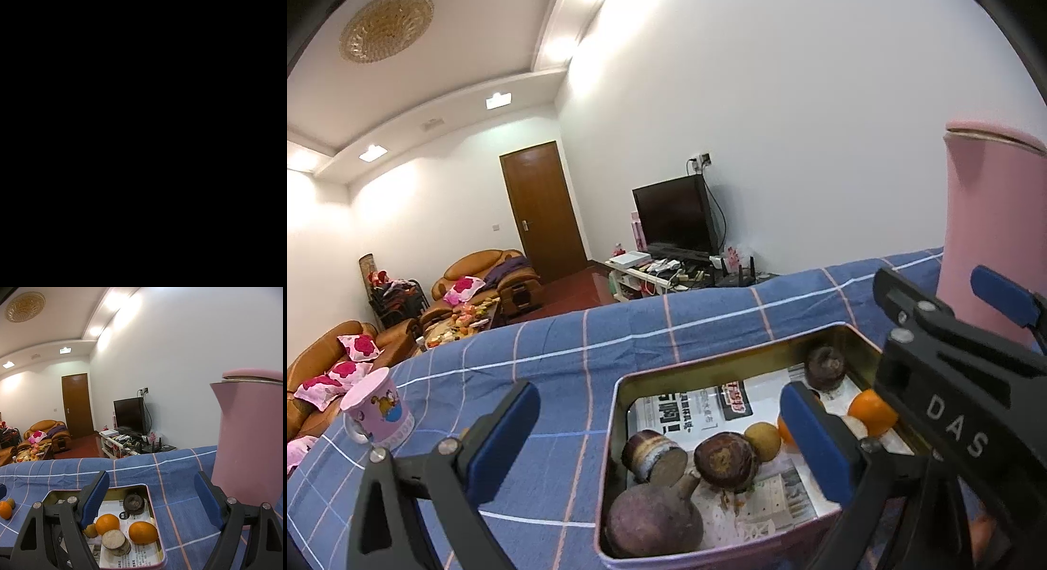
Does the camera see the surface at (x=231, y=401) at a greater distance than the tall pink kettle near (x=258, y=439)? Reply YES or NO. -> YES
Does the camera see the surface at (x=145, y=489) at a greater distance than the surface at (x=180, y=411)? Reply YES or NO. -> NO
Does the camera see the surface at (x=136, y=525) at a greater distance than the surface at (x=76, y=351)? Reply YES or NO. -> NO
